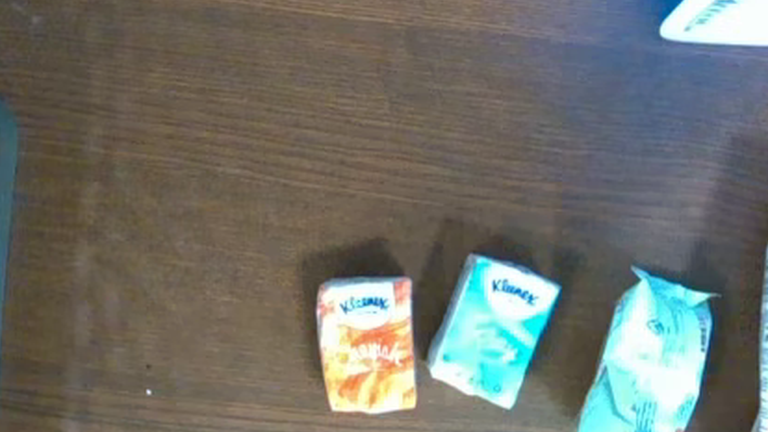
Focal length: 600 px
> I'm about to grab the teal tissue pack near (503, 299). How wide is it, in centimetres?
5.3 centimetres wide.
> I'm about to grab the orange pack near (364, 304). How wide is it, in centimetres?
5.3 centimetres wide.
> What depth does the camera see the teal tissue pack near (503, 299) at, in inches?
Depth: 13.3 inches.
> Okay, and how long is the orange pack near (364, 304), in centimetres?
Around 7.8 centimetres, longest side.
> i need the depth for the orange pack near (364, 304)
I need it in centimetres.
34.4 centimetres.
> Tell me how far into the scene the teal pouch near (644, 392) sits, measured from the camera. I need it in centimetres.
The camera is 32.4 centimetres from the teal pouch near (644, 392).
